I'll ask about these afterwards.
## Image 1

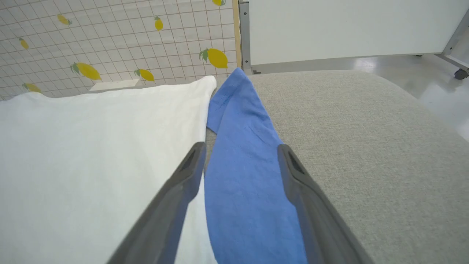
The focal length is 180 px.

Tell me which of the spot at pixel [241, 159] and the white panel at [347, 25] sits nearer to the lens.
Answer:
the spot at pixel [241, 159]
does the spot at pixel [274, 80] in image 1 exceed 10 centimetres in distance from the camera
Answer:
yes
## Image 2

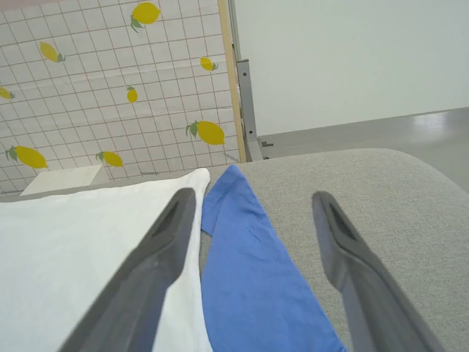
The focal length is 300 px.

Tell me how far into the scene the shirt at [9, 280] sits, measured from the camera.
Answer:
about 30.8 centimetres
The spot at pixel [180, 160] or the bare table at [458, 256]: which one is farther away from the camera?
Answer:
the spot at pixel [180, 160]
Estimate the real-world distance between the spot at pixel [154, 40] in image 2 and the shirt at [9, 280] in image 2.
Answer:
about 65.3 centimetres
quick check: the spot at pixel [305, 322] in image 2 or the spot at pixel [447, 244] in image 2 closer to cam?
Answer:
the spot at pixel [305, 322] in image 2
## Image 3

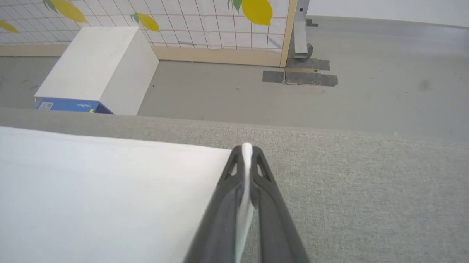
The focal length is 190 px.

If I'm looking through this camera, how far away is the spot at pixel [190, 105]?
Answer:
about 63.0 centimetres
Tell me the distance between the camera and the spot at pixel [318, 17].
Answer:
about 70.9 centimetres
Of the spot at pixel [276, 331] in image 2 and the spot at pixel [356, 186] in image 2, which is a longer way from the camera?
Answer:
the spot at pixel [356, 186] in image 2
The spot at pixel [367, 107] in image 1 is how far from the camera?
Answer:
about 24.8 centimetres
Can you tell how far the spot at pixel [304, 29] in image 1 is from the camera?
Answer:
about 83.7 centimetres
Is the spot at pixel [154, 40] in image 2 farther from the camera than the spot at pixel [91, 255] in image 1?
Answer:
yes
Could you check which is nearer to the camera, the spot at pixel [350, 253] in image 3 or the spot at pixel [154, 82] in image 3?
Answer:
the spot at pixel [350, 253] in image 3
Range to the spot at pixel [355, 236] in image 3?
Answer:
about 12.8 centimetres
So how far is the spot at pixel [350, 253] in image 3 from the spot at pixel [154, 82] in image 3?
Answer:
about 71.9 centimetres
